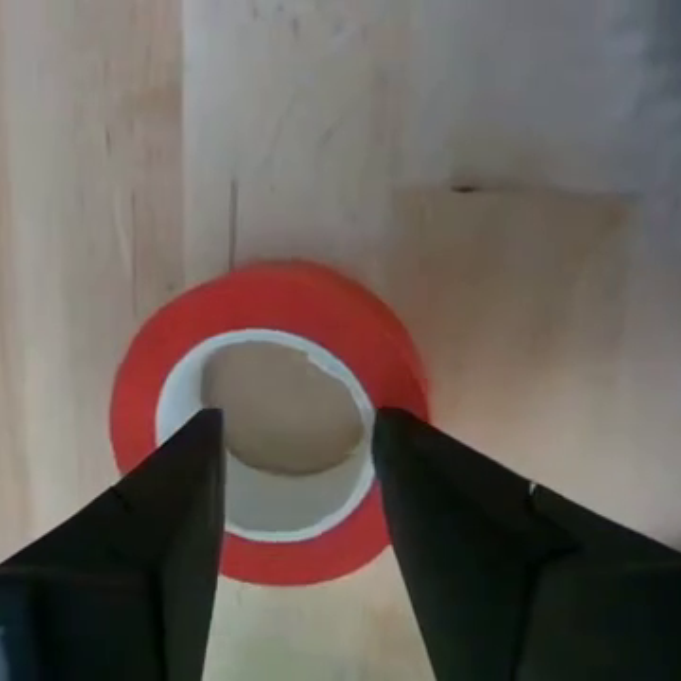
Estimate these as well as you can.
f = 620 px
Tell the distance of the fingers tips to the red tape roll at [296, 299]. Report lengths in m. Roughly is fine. about 0.03 m
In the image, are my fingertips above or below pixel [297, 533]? above
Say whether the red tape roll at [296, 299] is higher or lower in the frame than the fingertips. higher
